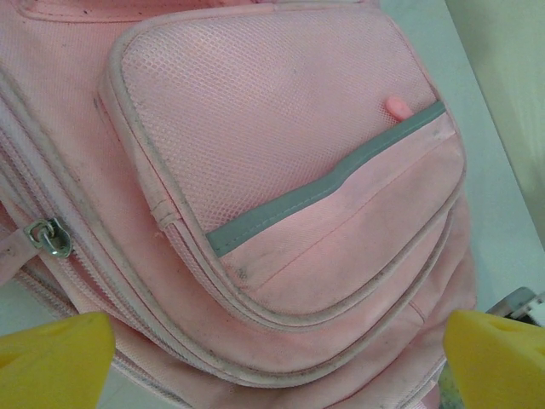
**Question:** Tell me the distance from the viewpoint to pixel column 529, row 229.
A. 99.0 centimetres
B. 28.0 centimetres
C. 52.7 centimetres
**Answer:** C

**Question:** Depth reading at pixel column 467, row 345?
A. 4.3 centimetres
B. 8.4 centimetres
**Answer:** B

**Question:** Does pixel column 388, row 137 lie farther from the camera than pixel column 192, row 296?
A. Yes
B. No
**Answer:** A

